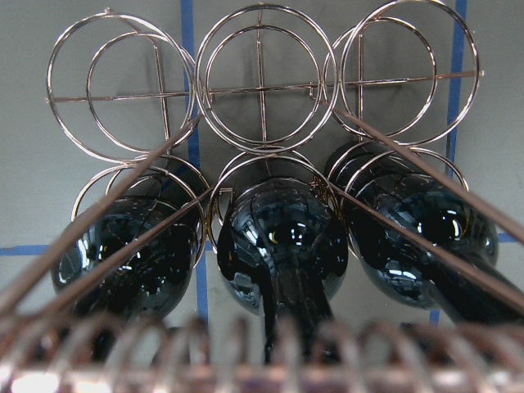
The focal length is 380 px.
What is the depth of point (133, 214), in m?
0.195
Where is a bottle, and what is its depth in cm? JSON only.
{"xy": [282, 245], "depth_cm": 17.5}
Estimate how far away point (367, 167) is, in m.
0.251
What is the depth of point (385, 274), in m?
0.207
